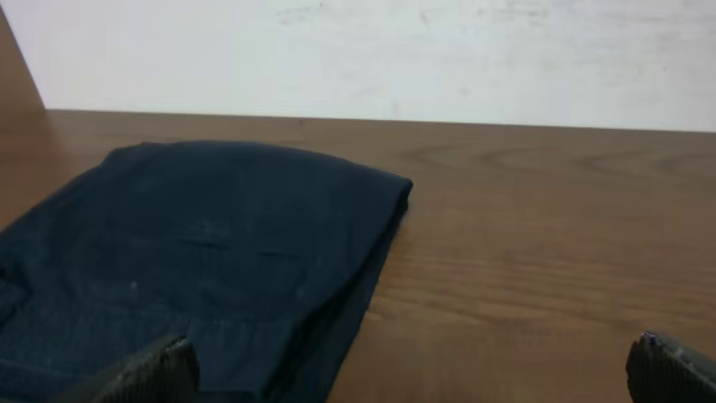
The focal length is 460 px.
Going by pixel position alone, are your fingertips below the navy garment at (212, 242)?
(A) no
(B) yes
B
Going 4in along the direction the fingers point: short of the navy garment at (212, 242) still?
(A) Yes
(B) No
A
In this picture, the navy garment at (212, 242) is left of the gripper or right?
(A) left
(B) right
A
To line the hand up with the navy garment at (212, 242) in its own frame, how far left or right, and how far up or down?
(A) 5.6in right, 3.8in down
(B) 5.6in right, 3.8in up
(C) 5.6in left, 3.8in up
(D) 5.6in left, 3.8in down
D
